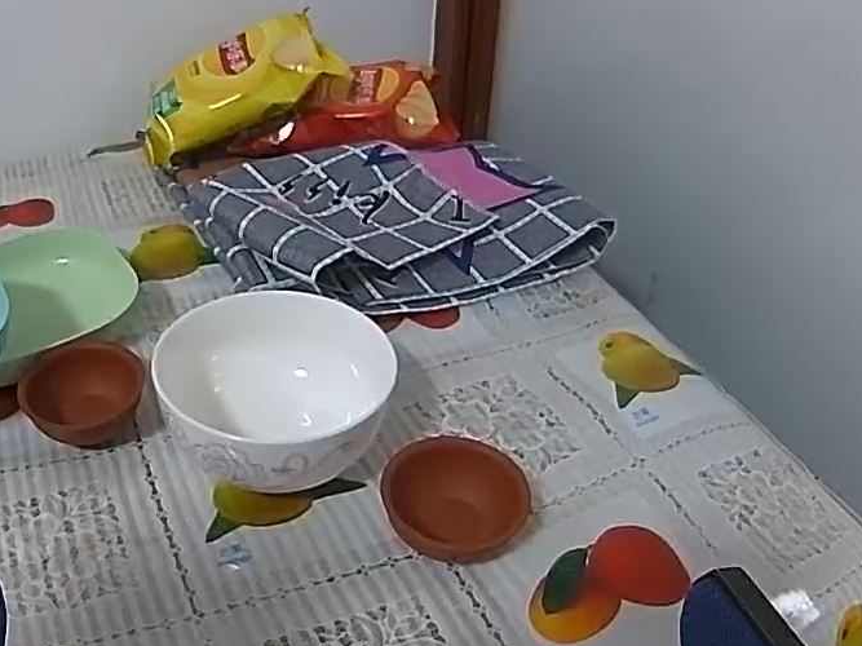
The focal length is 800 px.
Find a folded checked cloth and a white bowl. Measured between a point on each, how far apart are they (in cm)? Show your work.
Folded checked cloth: at (394, 218), depth ≈ 57.2 cm
White bowl: at (274, 383), depth ≈ 44.1 cm
Difference in the image plane ≈ 13.5 cm
Depth difference = 57.2 - 44.1 = 13.1 cm
Total distance = sqrt(difference in the image plane^2 + depth difference^2) = sqrt(13.5^2 + 13.1^2) = 18.8 cm
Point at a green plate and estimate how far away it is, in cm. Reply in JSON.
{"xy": [71, 283], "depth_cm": 54.2}
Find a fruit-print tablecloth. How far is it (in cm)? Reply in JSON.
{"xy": [200, 625], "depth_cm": 33.4}
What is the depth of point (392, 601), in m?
0.350
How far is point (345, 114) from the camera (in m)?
0.671
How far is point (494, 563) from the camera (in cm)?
37.0
